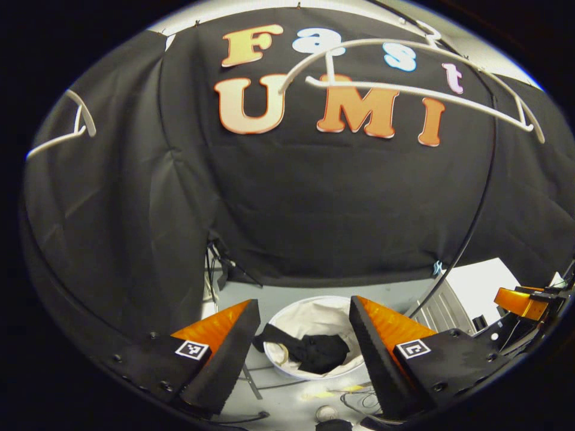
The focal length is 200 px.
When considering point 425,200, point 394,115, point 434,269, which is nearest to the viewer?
point 394,115

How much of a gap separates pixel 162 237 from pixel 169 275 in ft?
0.676

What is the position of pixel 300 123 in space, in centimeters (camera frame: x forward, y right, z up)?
(70.8, 4.8, 43.1)

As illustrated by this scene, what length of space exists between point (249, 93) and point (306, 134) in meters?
0.329

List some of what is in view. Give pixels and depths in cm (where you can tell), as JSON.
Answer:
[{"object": "dark clothes", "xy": [314, 351]}, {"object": "bare white hanger", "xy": [418, 90]}, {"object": "white hamper", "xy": [335, 310], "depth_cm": 64.2}]

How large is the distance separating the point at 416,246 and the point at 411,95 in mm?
1003

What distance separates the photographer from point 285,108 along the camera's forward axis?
2.196ft

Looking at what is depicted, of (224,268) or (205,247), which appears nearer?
(205,247)

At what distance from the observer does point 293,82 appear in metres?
0.599

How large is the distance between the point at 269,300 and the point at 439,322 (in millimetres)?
976

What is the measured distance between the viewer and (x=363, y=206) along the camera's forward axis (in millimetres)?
913

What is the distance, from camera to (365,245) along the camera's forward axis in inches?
41.51

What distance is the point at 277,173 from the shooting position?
840 mm

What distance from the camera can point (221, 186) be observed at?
899mm

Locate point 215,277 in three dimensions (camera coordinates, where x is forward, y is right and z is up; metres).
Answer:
(1.179, -0.499, -0.473)

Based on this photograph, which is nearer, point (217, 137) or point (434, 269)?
point (217, 137)

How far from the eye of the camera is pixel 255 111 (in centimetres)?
68.1

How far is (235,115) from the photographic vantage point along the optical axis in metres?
0.693
